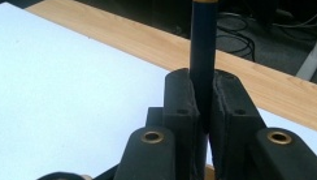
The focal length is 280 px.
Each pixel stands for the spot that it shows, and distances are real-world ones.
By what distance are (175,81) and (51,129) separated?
201 mm

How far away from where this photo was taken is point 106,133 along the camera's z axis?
0.853 ft

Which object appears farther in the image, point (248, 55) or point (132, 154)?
point (248, 55)

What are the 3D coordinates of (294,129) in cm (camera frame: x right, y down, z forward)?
(12.5, 3.6, 25.2)

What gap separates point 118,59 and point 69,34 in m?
0.10

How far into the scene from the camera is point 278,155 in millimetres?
63

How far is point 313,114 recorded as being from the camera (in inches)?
11.57

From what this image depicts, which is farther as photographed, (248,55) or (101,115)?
(248,55)

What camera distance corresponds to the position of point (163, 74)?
322 mm

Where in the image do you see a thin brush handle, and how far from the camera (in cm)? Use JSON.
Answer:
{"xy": [205, 25], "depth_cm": 9.0}

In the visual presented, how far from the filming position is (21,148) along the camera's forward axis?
0.25 meters

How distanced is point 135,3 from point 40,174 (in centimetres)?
140.2

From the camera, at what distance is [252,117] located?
0.252ft

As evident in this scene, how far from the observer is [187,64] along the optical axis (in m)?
0.36

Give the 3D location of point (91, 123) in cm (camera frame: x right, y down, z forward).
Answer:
(-6.2, 3.1, 27.0)

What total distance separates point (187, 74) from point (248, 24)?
189.9cm

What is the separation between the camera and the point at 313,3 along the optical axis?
161.5 cm

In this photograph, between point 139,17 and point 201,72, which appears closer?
point 201,72
